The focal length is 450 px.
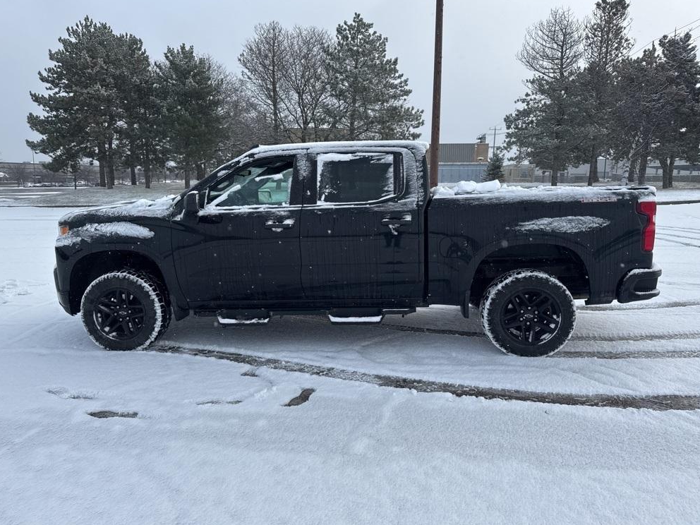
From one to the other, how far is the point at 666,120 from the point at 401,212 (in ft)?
133

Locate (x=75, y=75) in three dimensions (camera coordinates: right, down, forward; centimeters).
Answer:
(-2048, -1396, 3367)

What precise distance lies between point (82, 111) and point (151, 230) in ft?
121

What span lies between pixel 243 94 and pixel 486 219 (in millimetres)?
38424

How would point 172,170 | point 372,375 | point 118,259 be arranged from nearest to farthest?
point 372,375
point 118,259
point 172,170

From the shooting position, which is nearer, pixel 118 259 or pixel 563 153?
pixel 118 259

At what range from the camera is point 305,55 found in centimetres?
3361

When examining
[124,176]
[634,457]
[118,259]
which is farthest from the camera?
[124,176]

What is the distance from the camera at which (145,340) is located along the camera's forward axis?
4294mm

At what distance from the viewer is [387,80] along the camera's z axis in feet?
107

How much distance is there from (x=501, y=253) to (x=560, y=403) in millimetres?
1474

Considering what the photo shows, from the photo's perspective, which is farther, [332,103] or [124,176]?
[124,176]

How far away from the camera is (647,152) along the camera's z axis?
3626cm

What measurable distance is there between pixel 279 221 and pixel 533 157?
3916 cm

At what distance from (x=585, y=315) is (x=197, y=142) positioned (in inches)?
1301

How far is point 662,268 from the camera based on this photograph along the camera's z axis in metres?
7.91

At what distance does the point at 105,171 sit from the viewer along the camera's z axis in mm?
44966

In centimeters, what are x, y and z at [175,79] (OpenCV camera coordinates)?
(-1272, -1334, 3297)

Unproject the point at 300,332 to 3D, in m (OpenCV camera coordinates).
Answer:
(-0.53, 0.75, 4.87)

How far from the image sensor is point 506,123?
131 ft

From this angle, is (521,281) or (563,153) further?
(563,153)

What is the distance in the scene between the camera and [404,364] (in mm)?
3893

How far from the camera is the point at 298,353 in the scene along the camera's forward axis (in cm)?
421
